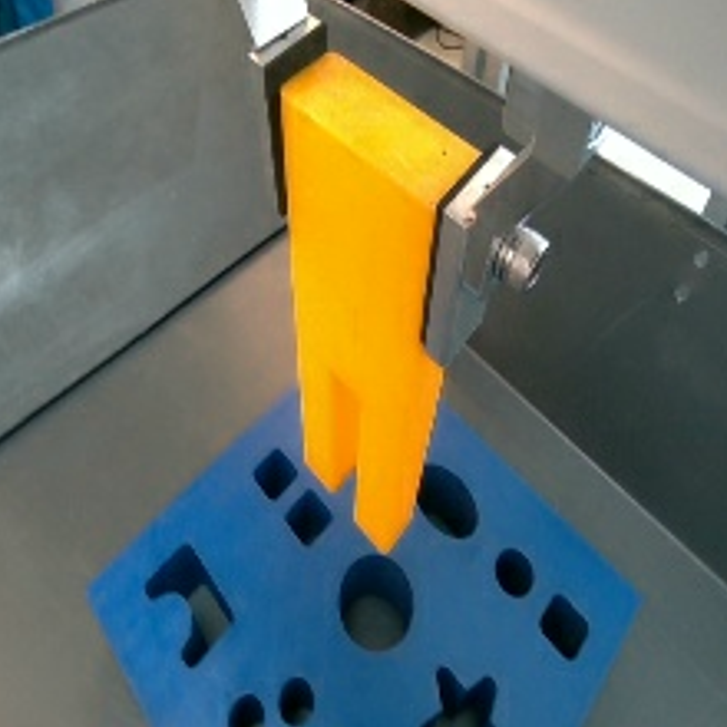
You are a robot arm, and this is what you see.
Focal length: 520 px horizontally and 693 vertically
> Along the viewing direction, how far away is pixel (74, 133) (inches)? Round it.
approximately 17 inches
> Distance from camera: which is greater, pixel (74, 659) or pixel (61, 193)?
pixel (61, 193)
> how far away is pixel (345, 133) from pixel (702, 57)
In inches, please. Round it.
approximately 3 inches
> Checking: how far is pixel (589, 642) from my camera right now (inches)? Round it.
approximately 11 inches
